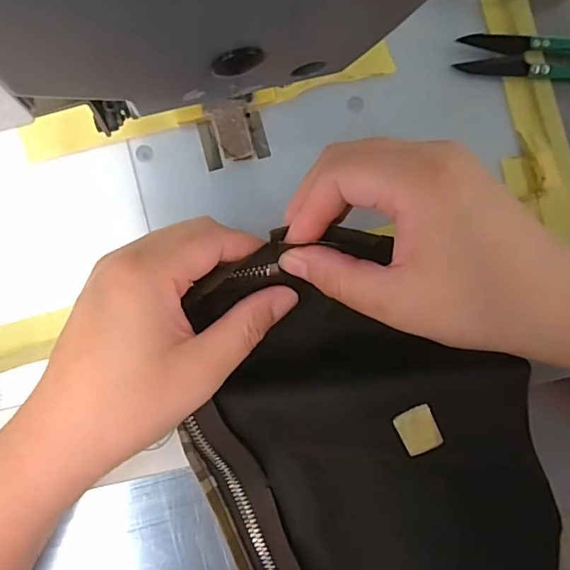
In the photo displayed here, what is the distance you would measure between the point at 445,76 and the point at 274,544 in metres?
0.262

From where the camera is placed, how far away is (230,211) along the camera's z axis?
267 mm

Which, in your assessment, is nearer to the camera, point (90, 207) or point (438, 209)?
point (438, 209)

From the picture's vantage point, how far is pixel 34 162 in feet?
0.842

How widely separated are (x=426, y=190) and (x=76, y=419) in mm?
153

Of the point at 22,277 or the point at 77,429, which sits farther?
the point at 22,277

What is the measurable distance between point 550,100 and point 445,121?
0.057 m

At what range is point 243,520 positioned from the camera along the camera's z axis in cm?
24.9

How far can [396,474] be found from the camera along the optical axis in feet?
0.851

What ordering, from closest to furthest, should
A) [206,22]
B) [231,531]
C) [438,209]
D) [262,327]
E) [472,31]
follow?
[206,22], [438,209], [262,327], [231,531], [472,31]

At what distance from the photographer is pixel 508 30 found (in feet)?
0.935

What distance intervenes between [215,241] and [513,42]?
0.203m

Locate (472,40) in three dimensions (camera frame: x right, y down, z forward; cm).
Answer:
(10.0, -13.1, 27.9)

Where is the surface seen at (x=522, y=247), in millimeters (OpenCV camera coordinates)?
(84, -13, 185)

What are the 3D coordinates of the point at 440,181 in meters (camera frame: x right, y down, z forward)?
(0.053, -0.036, 0.179)

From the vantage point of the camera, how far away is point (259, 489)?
0.823ft

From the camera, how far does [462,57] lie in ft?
0.922

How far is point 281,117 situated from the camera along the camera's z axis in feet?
0.893

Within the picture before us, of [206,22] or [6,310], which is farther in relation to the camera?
[6,310]

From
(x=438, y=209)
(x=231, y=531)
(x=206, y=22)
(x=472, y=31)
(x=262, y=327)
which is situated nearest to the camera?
(x=206, y=22)

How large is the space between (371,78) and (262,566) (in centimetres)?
26.1

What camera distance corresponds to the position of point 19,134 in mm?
256

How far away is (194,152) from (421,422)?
0.180m
